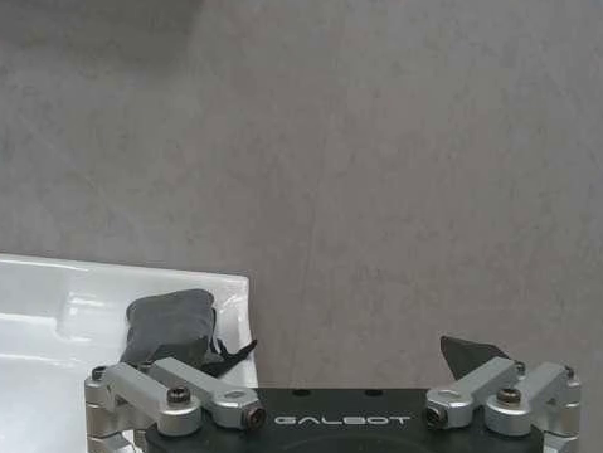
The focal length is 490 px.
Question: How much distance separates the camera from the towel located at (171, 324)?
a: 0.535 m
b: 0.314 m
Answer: a

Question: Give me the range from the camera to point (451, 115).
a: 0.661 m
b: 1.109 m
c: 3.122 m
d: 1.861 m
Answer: a

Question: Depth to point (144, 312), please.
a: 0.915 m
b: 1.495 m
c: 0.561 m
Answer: c

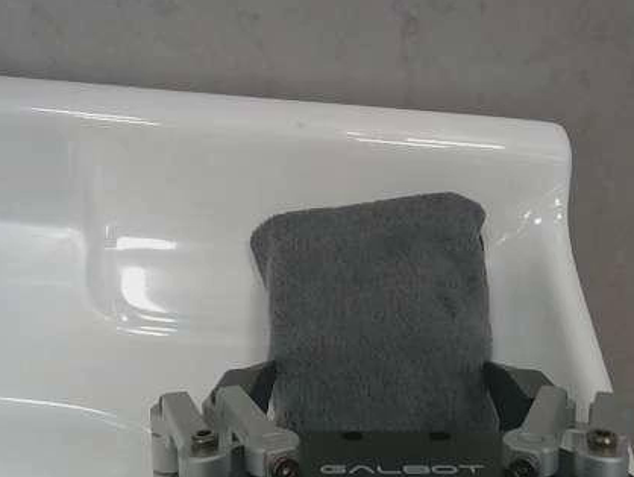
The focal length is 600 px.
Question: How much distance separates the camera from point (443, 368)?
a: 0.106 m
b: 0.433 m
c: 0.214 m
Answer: c

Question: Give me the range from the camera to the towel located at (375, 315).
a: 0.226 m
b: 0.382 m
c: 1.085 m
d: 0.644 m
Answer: a

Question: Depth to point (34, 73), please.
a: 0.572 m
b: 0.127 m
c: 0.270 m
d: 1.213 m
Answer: c

